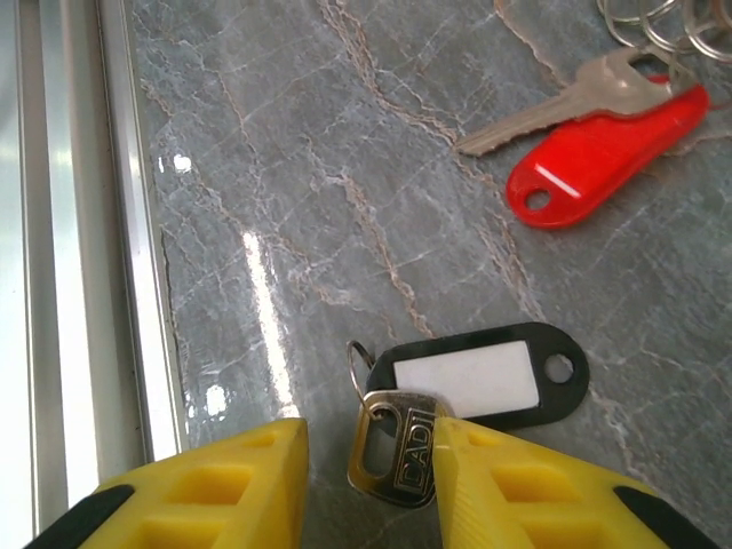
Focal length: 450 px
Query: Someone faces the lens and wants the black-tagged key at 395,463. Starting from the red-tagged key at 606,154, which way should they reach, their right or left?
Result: Right.
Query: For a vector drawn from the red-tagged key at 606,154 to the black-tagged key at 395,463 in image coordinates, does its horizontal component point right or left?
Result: Left.
